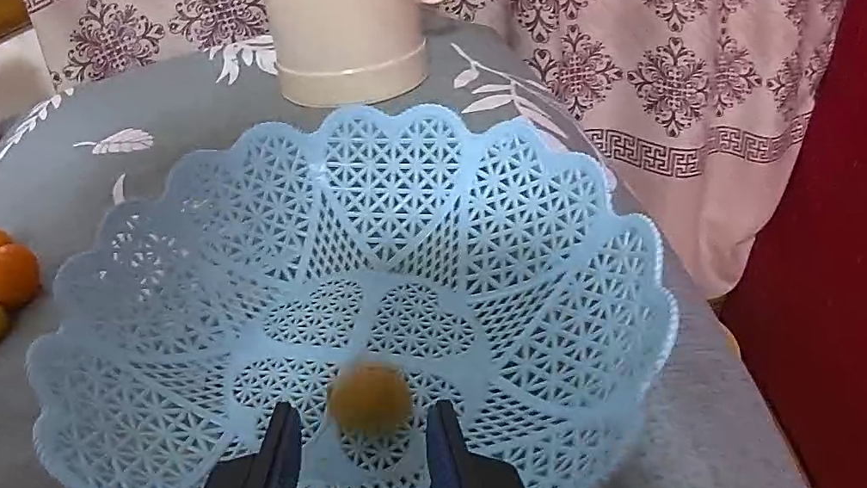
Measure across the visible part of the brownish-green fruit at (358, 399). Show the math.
Physical size ≈ 2.8 cm
Edge pixels: (327, 395), (413, 406)
Size in the image = √((413 - 327)² + (406 - 395)²) = 87 px
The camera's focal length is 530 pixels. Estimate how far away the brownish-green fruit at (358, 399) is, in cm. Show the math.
Distance from the camera = focal length × physical size / size in the image = 530 × 2.8 / 87 = 17.1 cm
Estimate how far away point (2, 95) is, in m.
0.625
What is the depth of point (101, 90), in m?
0.517
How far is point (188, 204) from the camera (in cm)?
23.2
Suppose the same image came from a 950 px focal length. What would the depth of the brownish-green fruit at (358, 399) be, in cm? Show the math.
Distance from the camera = focal length × physical size / size in the image = 950 × 2.8 / 87 = 30.6 cm
